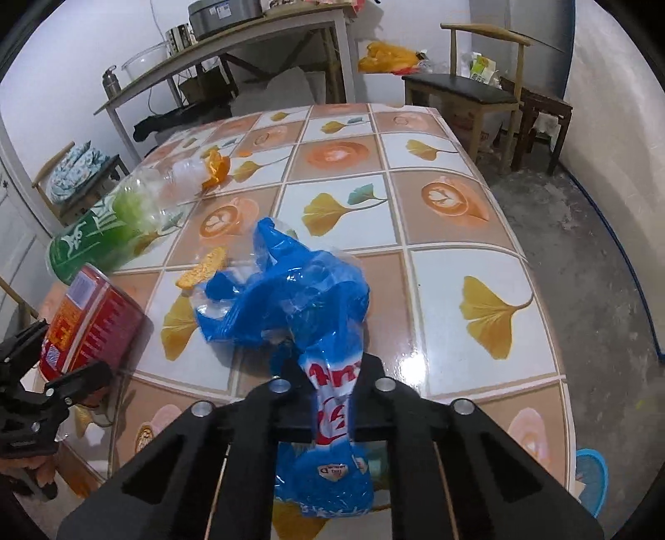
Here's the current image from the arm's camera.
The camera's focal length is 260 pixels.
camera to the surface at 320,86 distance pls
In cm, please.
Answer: 108.6
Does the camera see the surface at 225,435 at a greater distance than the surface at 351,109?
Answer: No.
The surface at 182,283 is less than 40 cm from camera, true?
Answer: Yes.
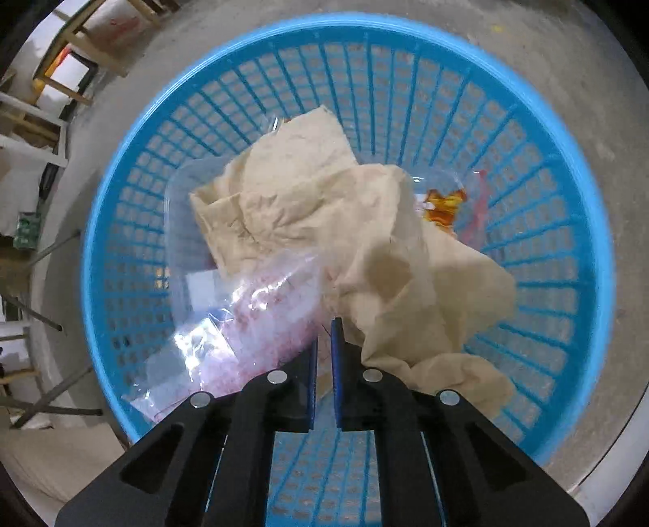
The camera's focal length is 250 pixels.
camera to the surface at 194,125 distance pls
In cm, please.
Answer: 10.5
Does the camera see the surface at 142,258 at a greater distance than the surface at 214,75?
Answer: Yes.
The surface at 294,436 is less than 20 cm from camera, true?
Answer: Yes.
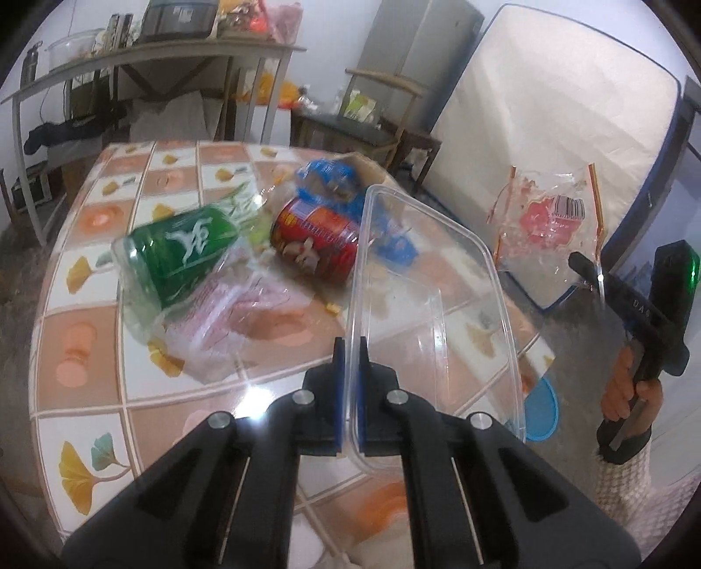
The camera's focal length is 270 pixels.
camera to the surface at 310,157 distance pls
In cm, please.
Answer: 51.1
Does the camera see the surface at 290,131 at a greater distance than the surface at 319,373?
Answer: Yes.
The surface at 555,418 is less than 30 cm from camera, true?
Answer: No.
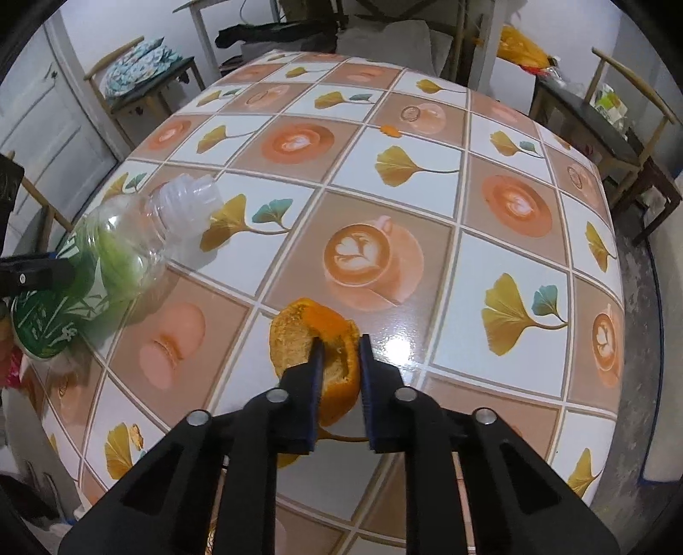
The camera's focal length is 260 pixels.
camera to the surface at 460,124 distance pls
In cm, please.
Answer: 21.7
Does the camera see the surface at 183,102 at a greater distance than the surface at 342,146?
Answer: Yes.
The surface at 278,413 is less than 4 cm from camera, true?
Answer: No.
